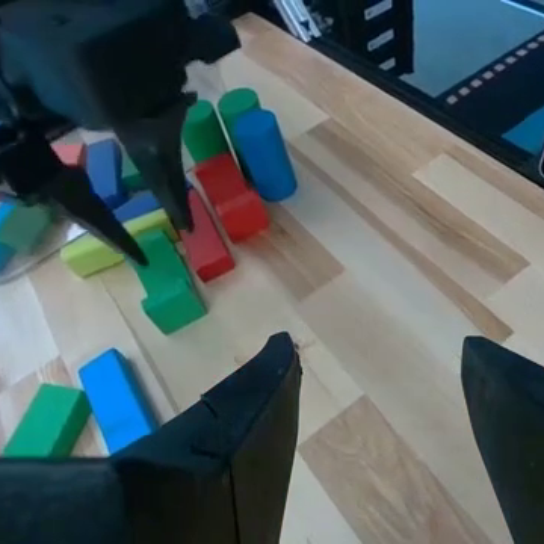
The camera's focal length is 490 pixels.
Prompt: From the camera's view, is it untrue that the green bar block near x=47, y=432 is not to the right of the blue cylinder near x=262, y=151?
Response: no

Prompt: Which direction, left or right, would the blue cylinder near x=262, y=151 travel in this view if relocated farther from the gripper on the same side?
Response: left

Prompt: After mirroring the image left-to-right, which would appear higher, the blue cylinder near x=262, y=151 or the green bar block near x=47, y=432?
Response: the blue cylinder

